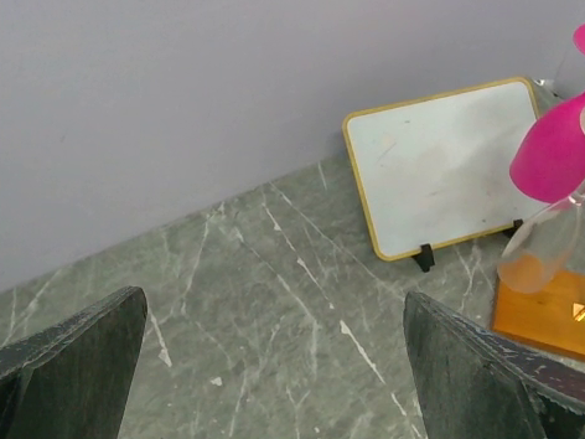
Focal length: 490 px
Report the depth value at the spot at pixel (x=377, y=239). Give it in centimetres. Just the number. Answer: 67.0
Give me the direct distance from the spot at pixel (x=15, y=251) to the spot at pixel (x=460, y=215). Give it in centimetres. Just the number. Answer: 62.0
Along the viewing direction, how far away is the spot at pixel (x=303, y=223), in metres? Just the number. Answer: 0.748
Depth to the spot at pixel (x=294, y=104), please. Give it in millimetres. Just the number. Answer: 711
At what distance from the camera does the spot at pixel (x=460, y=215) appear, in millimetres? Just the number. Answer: 696
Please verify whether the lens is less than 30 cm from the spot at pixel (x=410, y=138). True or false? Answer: False
